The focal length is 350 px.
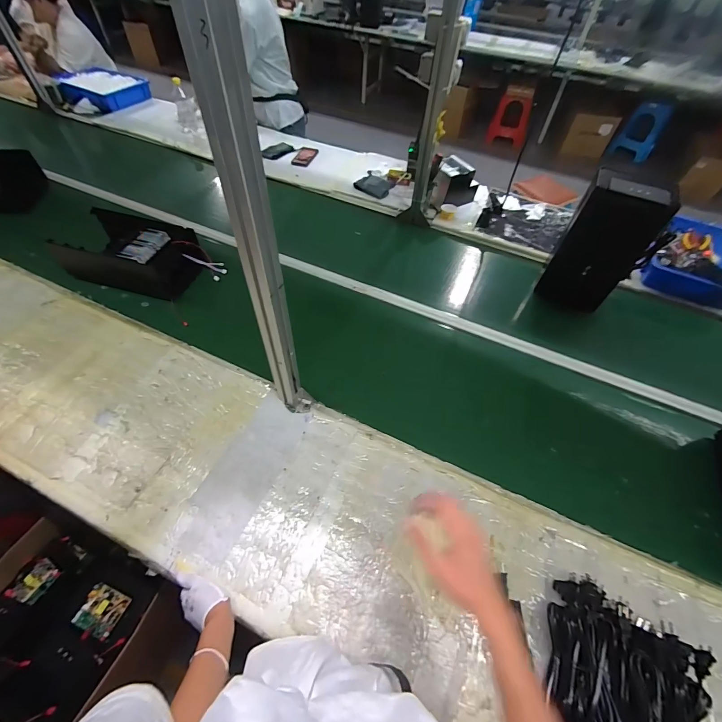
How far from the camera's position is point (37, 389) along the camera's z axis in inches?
33.57

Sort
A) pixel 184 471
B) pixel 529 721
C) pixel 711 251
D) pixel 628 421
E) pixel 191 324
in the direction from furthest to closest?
pixel 711 251 > pixel 191 324 > pixel 628 421 > pixel 184 471 > pixel 529 721

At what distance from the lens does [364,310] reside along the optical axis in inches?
40.93

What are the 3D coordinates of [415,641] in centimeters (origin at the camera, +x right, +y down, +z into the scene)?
(9.3, 47.6, 59.2)

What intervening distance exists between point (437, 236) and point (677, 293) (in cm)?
80.6

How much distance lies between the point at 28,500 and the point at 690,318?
202.6cm

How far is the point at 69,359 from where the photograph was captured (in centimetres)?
91.5

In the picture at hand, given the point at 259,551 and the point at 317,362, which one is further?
the point at 317,362

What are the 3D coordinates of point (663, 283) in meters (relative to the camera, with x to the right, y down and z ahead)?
(0.984, -0.253, 1.135)

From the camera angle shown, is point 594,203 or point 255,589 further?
point 594,203

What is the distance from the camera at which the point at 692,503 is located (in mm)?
741

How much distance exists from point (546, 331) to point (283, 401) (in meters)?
0.92

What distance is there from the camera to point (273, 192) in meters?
1.41

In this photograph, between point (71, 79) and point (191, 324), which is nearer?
point (191, 324)

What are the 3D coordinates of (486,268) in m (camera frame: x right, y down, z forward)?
(0.470, -0.346, 1.300)

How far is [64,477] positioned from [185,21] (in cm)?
82.1

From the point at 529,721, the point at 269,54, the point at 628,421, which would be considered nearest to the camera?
the point at 529,721

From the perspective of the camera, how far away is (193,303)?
3.394 ft

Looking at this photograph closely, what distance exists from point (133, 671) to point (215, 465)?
0.56 meters

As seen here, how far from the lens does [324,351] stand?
1014mm

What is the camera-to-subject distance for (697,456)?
2.566 feet

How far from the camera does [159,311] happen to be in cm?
101.8

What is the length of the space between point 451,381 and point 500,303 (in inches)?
23.40
